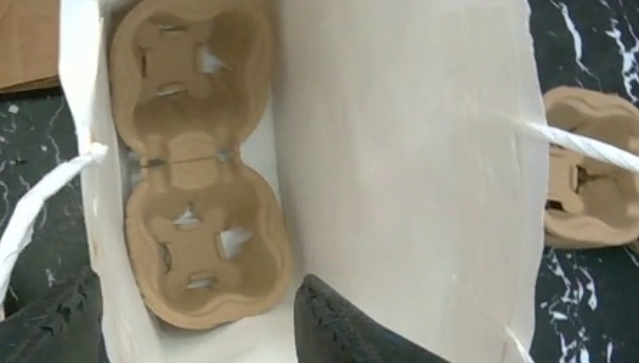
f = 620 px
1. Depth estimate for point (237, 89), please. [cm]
~41.8 cm
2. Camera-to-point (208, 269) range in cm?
~43.1 cm
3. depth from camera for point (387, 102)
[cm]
~29.0 cm
